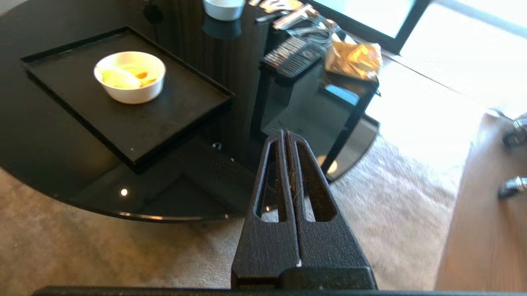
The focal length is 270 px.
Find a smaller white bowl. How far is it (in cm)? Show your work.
Pixel: (138, 95)
Opposite edges: (95, 77), (164, 77)
Apparent size = 164 - 95 = 69 px
Actual size ≈ 11.8 cm
Distance = focal length × actual size / apparent size = 270 × 11.8 / 69 = 46.2 cm
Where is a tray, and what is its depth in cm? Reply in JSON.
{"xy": [138, 128], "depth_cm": 45.9}
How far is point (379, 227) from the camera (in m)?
0.910
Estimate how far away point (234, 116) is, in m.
0.516
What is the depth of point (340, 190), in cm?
98.7
